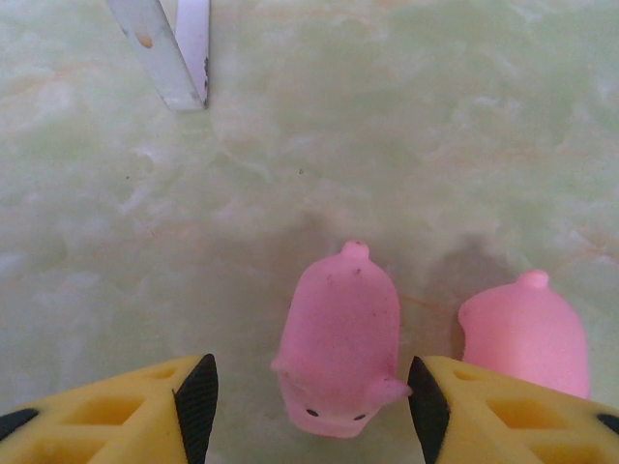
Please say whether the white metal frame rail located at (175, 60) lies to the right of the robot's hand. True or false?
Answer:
False
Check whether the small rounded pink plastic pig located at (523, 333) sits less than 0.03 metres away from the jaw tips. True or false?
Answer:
False
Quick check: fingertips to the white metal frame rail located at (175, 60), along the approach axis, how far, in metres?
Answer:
Roughly 0.045 metres ahead of the tips.
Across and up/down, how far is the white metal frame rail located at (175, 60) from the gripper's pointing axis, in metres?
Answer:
Move 0.039 metres to the left and 0.063 metres up.
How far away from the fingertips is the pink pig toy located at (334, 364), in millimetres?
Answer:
The gap is 9 millimetres.
